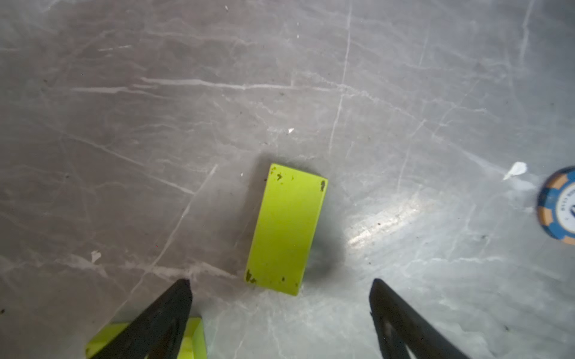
Q: What distance is there between the lime green block near (286, 229) and the surface at (74, 170)?
(A) 13 cm
(B) 9 cm
A: A
Q: Distance of the lime green block near (286, 229) from the lens?
(A) 21 cm
(B) 10 cm
A: B
Q: Please give distance of the surface at (383, 125) from the surface at (449, 203).
(A) 6 cm
(B) 12 cm
A: A
Q: how about the surface at (330, 339), is it farther than 30 cm from the camera
(A) No
(B) Yes
A: A
Q: From where this photo was taken, how far away is the surface at (118, 191)?
(A) 37 cm
(B) 21 cm
(C) 12 cm
(D) 66 cm
A: C
Q: What's the camera's distance to the surface at (383, 125)?
(A) 11 cm
(B) 53 cm
(C) 117 cm
(D) 24 cm
A: A
